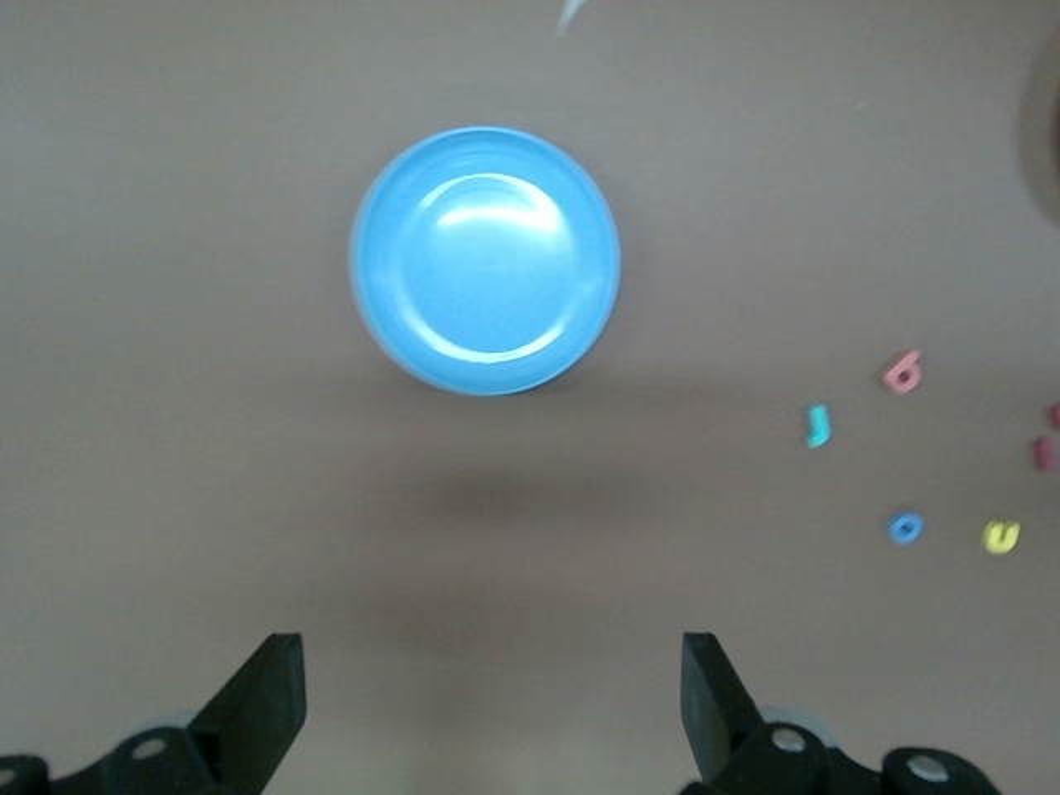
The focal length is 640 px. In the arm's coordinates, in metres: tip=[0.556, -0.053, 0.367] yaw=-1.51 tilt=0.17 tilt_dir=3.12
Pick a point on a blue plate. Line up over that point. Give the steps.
Blue plate: pixel (486, 260)
Where the gripper would land: (527, 368)
Error right in the picture ≈ -0.031 m
Error up in the picture ≈ 0.083 m
Picture right, in the arm's axes = (cos(yaw), sin(yaw)) = (cos(-1.51), sin(-1.51)) = (0.061, -0.998)
Picture up, in the arm's axes = (-sin(yaw), cos(yaw)) = (0.998, 0.061)
Move = error right · picture right + error up · picture up = -0.031 · (0.061, -0.998) + 0.083 · (0.998, 0.061) = (0.081, 0.036) m
New position = tip + move = (0.556, -0.053) + (0.081, 0.036) = (0.637, -0.017) m
Length of the move = √(0.081² + 0.036²) = 0.089 m
Already lined up (within 0.02 m)? 0.089 ≥ 0.02, so no
